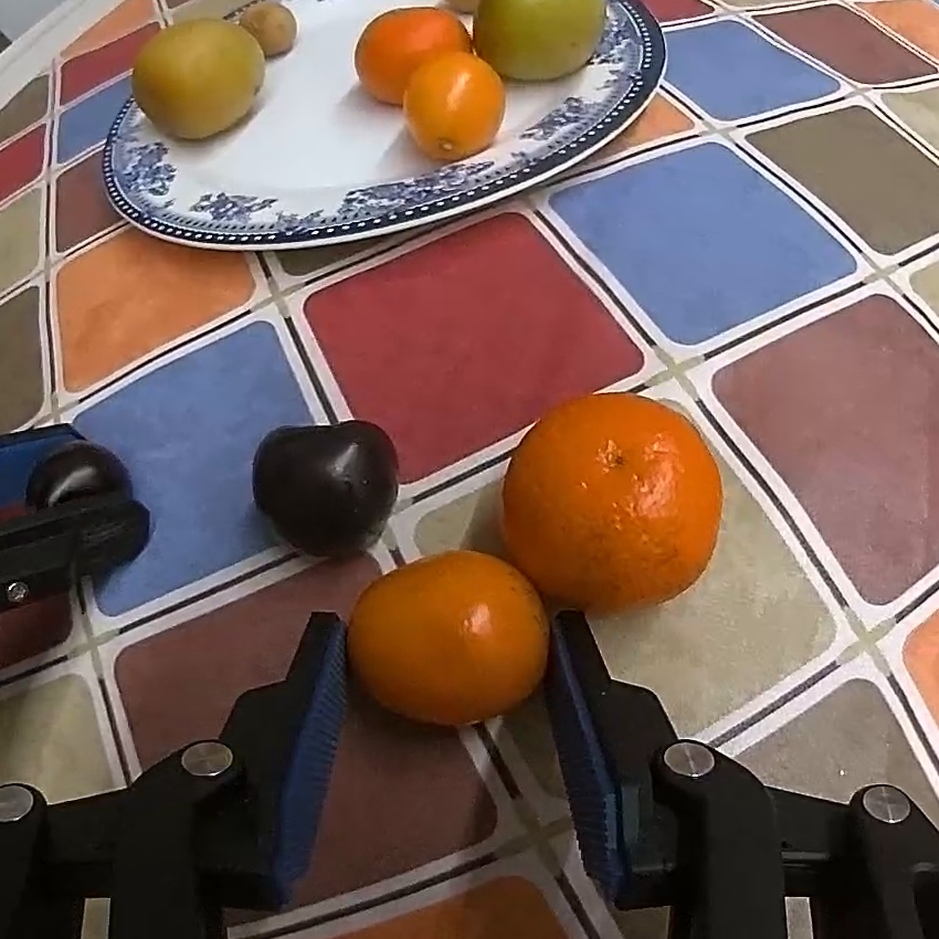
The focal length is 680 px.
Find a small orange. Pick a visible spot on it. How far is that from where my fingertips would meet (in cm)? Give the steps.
Where the fingertips would meet: pixel (450, 637), depth ~ 12.9 cm
Small orange: pixel (450, 632), depth ~ 10.7 cm
Ahead = object depth - fingertip depth = 10.7 - 12.9 = -2.2 cm
Right of the fingertips ~ 0.0 cm
Down from the fingertips ~ -0.7 cm
Distance = sqrt(ahead**2 + right**2 + down**2) = sqrt((-2.2)**2 + 0.0**2 + (-0.7)**2) = 2.3 cm
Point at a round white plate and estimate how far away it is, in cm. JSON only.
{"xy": [322, 164], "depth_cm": 21.0}
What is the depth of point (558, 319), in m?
0.168
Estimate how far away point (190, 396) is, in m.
0.175
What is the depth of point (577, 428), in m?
0.117
